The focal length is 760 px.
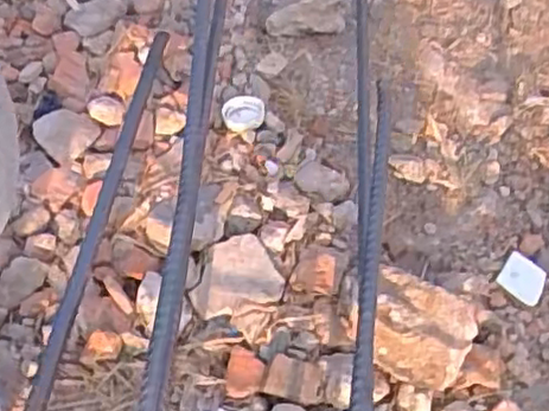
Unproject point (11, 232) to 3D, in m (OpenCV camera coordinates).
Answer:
(-0.212, 0.022, 0.612)

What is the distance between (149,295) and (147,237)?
52 mm

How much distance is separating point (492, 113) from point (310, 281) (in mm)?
248

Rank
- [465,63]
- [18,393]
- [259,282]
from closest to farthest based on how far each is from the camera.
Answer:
[18,393]
[259,282]
[465,63]

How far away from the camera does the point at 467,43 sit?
0.773m

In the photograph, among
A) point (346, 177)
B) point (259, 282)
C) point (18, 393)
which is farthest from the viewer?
point (346, 177)

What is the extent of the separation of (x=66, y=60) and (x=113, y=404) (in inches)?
12.73

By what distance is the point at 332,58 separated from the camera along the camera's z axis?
752mm

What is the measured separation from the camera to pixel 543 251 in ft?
2.095

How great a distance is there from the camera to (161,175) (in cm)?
65.5

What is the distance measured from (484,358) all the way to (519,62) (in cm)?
33.3

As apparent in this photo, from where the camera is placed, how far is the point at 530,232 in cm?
64.6

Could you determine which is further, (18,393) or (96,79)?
(96,79)

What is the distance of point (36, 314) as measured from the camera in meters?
0.583

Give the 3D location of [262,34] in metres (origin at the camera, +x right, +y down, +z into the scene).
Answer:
(-0.012, -0.169, 0.754)

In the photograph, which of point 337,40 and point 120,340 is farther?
point 337,40

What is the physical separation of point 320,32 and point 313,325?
30.9 cm

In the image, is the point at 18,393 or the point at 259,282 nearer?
the point at 18,393

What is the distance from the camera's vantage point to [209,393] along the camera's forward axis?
1.844 feet

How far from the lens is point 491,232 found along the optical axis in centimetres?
64.3

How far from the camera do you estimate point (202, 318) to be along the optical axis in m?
0.593

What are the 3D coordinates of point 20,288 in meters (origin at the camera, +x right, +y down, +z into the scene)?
(-0.195, 0.064, 0.585)
